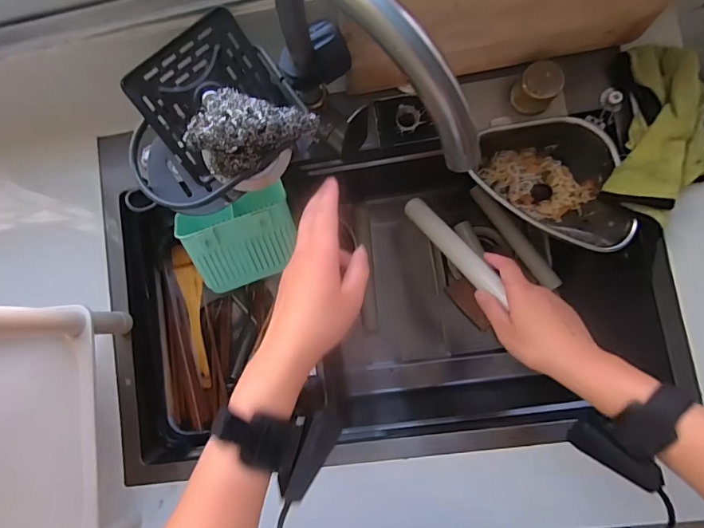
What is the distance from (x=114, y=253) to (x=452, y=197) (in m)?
0.533

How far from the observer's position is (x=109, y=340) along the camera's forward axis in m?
0.540

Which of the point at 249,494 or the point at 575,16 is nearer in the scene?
the point at 249,494

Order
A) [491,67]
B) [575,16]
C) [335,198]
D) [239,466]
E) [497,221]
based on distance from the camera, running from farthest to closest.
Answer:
1. [497,221]
2. [491,67]
3. [575,16]
4. [335,198]
5. [239,466]

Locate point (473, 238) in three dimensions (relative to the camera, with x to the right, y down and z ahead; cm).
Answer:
(19.4, -4.0, 74.7)

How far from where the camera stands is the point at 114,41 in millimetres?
436

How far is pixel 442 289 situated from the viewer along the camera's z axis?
0.770m

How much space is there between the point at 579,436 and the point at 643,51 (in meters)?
0.449

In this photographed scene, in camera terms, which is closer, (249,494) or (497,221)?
(249,494)

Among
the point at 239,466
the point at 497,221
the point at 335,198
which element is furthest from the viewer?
the point at 497,221

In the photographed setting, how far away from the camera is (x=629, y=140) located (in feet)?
1.821

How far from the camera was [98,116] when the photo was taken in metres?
0.694

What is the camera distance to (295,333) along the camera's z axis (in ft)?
1.066

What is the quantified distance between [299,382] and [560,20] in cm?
47.9

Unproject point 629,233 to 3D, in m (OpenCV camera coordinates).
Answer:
(0.323, -0.036, 0.561)

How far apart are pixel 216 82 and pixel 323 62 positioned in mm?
107

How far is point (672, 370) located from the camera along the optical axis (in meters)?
0.544

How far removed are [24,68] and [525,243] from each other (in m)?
0.803

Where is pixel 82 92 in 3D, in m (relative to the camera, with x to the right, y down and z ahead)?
(-0.423, -0.270, 0.662)

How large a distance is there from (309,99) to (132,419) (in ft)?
1.468

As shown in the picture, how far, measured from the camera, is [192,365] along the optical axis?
60.0 cm

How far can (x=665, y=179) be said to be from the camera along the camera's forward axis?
0.526 metres

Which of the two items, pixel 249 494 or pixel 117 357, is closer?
pixel 249 494
